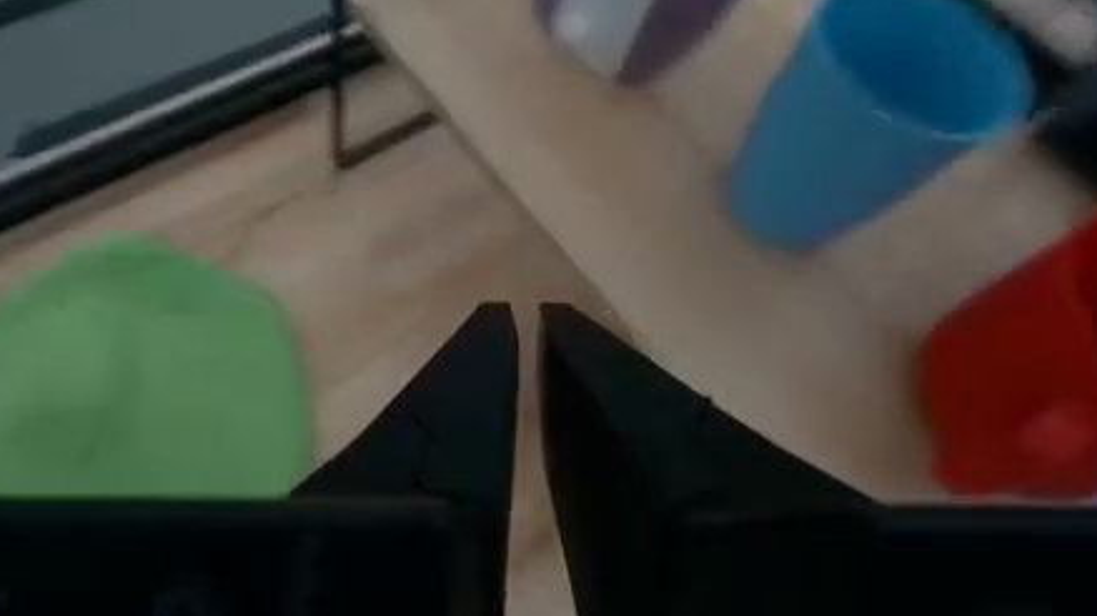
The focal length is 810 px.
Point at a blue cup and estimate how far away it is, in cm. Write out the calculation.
Position in the image: (897, 88)
Edges: (809, 24), (913, 190)
Span in pixels = sqrt((913 - 809)^2 + (190 - 24)^2) = 196 px
Physical span ≈ 7.2 cm
Depth = focal length * physical span / span in pixels = 810 * 7.2 / 196 = 29.8 cm
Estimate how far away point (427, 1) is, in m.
0.405
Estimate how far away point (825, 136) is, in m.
0.294
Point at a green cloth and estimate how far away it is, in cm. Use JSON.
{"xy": [113, 389], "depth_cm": 40.9}
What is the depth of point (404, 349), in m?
0.459
